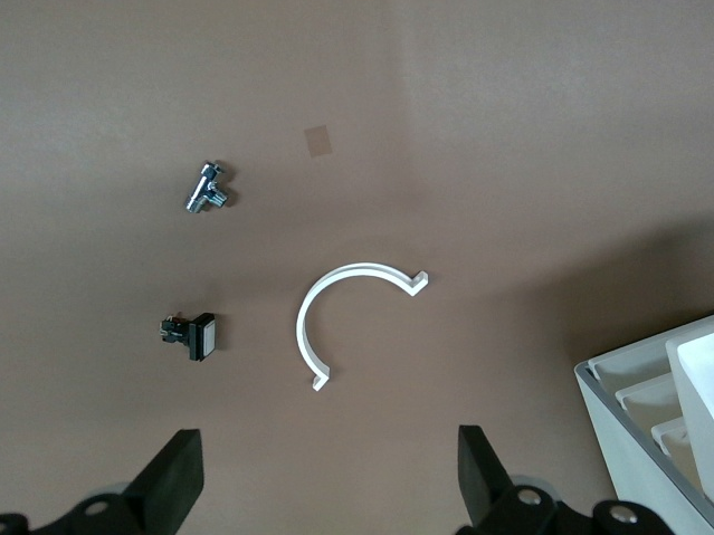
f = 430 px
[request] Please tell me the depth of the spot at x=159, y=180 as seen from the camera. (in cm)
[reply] about 47.9 centimetres
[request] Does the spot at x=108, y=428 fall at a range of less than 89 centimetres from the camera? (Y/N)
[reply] Y
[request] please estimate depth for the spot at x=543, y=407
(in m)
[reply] about 0.567 metres
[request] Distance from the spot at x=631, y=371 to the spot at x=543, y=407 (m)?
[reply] about 0.116 metres
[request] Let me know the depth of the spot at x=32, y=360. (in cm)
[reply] about 55.1 centimetres
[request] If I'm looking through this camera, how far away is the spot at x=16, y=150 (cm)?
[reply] about 47.0 centimetres
